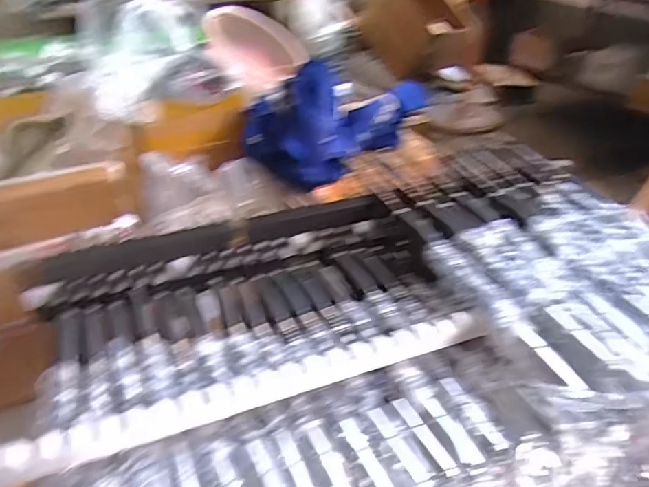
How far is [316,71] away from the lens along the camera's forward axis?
1692 mm

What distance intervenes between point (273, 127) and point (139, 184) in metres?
0.436

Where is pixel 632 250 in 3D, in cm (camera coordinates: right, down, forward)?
(41.8, 1.0, 72.7)

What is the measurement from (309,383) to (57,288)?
43.8 centimetres

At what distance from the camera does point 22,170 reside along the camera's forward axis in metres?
1.568

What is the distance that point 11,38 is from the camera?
1820 millimetres

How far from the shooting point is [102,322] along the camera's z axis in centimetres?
70.0

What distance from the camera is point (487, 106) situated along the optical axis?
2.750 meters

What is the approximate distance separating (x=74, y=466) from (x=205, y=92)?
1.468 m

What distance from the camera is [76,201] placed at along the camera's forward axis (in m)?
1.514

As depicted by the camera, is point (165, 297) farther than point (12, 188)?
No

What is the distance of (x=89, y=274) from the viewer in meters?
0.799

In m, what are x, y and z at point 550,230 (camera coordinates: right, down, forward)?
(0.330, -0.020, 0.781)

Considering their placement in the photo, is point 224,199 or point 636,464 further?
point 224,199

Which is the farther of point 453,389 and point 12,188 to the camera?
point 12,188

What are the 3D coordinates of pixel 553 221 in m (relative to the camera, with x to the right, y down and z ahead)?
(0.345, -0.033, 0.808)

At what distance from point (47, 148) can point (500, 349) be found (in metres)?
1.420

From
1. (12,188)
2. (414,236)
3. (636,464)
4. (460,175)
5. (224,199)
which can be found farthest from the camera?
(224,199)

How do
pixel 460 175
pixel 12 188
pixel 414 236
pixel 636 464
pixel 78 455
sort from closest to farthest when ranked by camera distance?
pixel 78 455 → pixel 636 464 → pixel 414 236 → pixel 460 175 → pixel 12 188

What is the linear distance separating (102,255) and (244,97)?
115.1 centimetres

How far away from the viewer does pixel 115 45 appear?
172.5cm

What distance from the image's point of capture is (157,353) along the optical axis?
65.6cm
